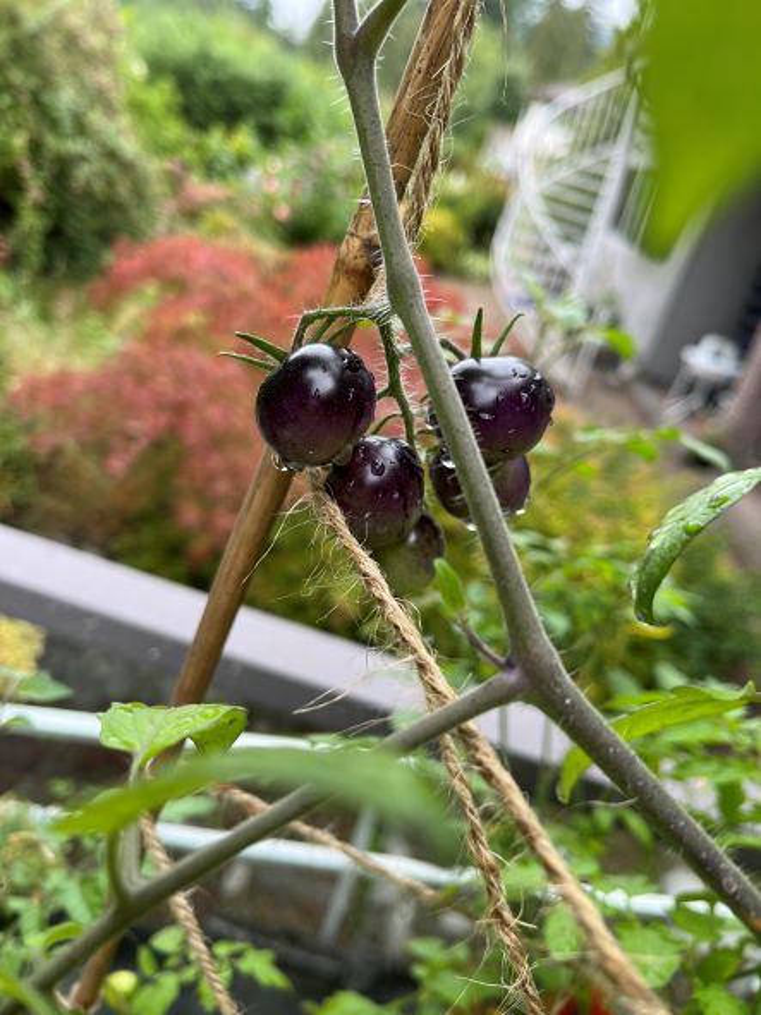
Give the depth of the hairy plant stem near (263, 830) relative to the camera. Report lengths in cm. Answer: About 32.3 centimetres
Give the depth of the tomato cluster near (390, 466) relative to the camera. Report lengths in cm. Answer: About 39.1 centimetres
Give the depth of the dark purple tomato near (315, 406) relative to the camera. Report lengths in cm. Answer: About 37.3 centimetres
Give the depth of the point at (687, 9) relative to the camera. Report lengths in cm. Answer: About 17.7 centimetres
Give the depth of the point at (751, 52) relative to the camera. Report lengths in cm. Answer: About 17.5 centimetres
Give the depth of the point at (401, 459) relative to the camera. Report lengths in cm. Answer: About 39.2 centimetres
